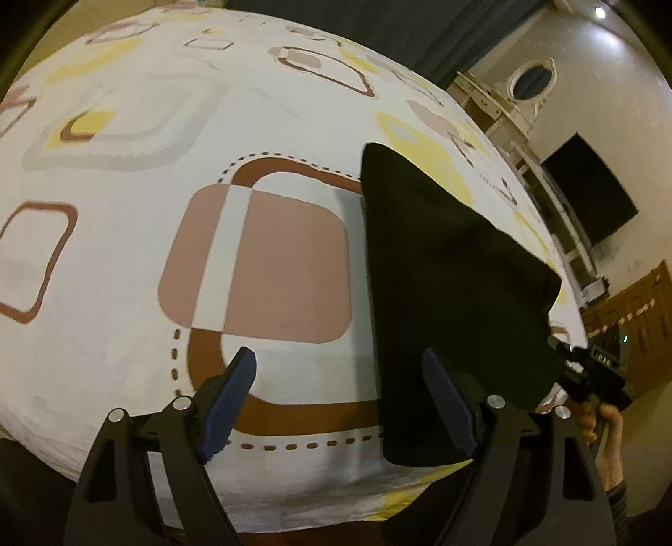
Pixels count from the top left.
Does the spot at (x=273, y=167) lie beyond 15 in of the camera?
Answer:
No
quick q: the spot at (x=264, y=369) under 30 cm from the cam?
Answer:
Yes
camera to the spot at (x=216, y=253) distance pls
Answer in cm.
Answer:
Roughly 15.4 cm from the viewpoint.
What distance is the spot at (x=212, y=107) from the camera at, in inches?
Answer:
8.7 in or so.
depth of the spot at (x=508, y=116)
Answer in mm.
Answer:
Estimated at 1530 mm.
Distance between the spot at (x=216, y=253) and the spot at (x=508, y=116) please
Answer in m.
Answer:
About 2.526 m.
